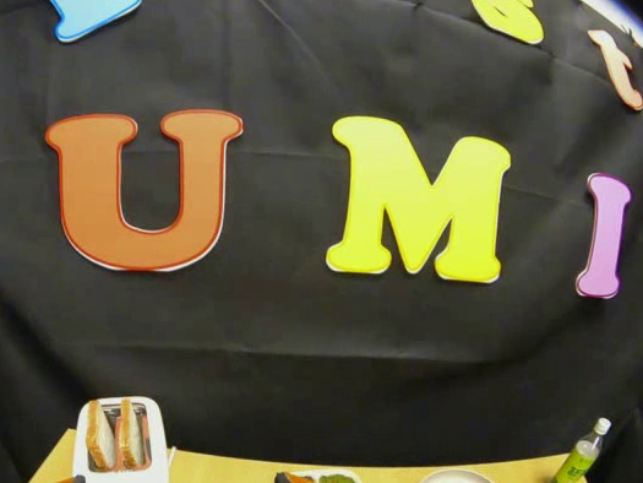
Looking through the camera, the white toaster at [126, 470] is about 33 cm away.
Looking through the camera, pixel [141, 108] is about 56 cm away.
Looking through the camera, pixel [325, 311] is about 65 cm away.
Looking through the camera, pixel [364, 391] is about 67 cm away.
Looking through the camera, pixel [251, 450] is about 65 cm away.
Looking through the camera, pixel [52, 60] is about 50 cm away.
